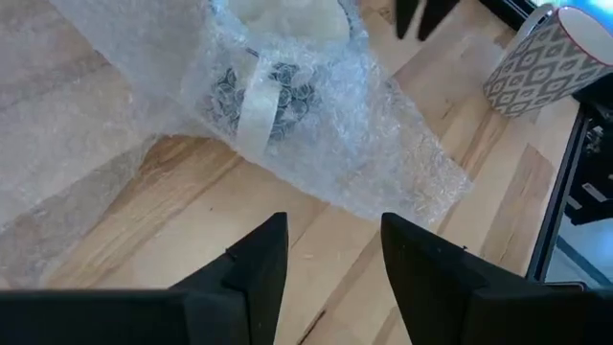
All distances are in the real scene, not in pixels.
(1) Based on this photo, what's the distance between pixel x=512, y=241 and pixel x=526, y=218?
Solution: Best guess: 0.038 m.
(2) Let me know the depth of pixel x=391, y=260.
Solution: Somewhere near 0.095 m.
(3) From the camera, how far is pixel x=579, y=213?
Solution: I'd say 0.602 m.
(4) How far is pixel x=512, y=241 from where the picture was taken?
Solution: Estimated at 0.308 m.
